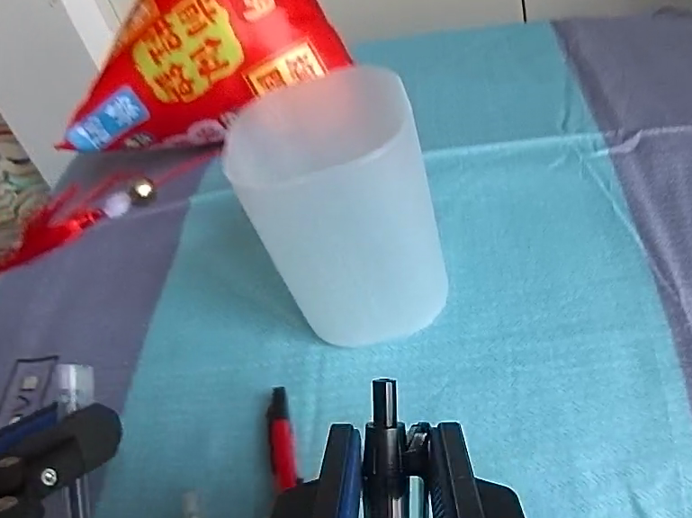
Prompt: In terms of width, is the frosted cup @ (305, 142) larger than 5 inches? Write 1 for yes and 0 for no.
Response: 0

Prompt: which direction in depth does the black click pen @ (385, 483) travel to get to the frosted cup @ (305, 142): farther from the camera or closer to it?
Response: farther

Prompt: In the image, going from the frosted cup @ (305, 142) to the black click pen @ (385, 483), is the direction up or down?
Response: down

